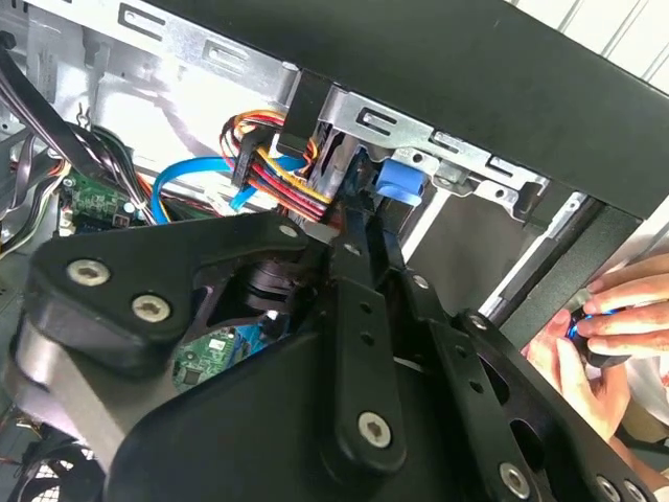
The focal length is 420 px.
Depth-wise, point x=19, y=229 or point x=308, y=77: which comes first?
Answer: Point x=308, y=77.
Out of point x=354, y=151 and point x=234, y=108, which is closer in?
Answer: Point x=354, y=151.
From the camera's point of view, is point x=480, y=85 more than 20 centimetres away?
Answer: Nope.
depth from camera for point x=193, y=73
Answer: Roughly 27.0 centimetres.
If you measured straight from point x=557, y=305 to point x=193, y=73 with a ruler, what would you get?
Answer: Roughly 25.1 centimetres.
